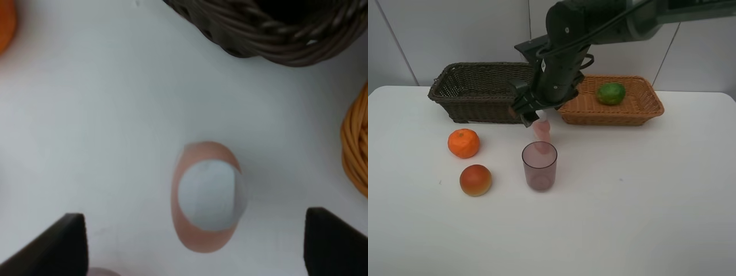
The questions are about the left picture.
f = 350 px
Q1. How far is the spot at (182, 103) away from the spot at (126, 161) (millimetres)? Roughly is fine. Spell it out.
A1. fifty-nine millimetres

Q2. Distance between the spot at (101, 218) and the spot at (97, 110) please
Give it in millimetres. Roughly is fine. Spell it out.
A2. seventy-seven millimetres

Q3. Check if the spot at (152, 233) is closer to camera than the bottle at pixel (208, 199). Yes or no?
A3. no

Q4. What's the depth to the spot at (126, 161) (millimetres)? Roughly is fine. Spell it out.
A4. two hundred fifty-five millimetres

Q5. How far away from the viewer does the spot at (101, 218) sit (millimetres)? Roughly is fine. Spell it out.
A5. two hundred fifty-two millimetres

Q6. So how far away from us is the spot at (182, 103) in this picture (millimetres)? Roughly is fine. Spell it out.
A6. two hundred fifty-nine millimetres

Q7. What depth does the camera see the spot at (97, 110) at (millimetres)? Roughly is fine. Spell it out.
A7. two hundred fifty-one millimetres

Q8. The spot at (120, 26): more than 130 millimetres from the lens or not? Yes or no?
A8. yes

